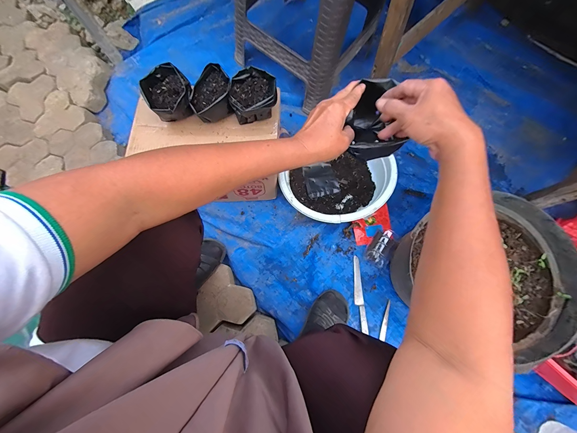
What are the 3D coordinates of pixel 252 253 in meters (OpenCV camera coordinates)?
(-0.103, 0.105, 0.710)

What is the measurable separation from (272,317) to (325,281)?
17.4 centimetres

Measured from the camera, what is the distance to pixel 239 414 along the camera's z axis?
22.7 centimetres

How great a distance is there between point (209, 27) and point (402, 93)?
2.904 feet

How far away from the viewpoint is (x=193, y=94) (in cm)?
57.4

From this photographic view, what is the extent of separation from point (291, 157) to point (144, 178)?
161 mm

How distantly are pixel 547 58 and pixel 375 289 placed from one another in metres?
1.095

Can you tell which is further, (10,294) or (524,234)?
(524,234)

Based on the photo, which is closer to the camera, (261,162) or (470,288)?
(470,288)

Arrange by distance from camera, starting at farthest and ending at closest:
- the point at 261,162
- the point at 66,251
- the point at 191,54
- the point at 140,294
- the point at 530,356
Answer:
the point at 191,54
the point at 530,356
the point at 140,294
the point at 261,162
the point at 66,251

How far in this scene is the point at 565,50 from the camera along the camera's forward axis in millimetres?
920

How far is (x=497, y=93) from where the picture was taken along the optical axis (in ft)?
2.766

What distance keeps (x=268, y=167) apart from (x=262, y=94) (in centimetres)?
37.6

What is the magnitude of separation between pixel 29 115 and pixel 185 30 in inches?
24.11

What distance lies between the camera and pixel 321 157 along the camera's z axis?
0.326 meters

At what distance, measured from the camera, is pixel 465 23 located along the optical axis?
92.5 cm

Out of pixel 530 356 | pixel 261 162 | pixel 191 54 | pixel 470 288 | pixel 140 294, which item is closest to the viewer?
pixel 470 288

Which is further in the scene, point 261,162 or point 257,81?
point 257,81

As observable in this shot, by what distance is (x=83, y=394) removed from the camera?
161 mm

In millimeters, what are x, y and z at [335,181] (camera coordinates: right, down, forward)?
(140, -104, 747)

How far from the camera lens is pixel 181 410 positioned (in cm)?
18.8

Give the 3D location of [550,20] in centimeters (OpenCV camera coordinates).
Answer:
(95.3, -71.3, 91.1)

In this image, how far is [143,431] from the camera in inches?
6.30
